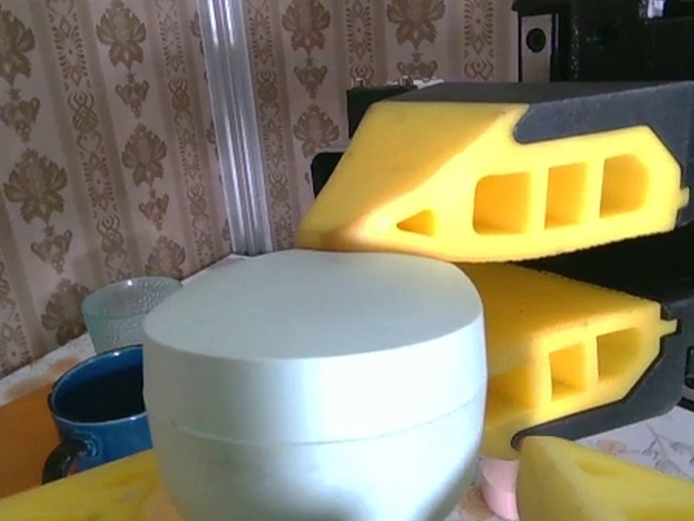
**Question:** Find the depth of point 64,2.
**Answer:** 0.585 m

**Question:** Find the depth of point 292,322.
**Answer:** 0.067 m

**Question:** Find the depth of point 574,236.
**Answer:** 0.100 m

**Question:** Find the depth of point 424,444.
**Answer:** 0.065 m

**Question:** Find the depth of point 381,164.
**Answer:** 0.097 m

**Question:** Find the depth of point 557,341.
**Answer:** 0.107 m

